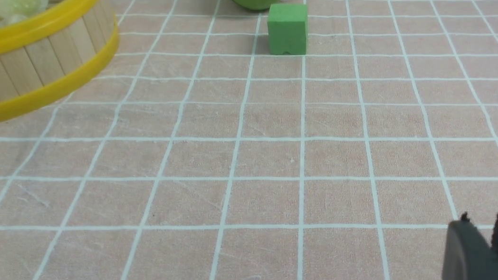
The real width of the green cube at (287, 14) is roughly 3.5 cm.
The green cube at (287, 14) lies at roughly 39.0 cm from the camera.
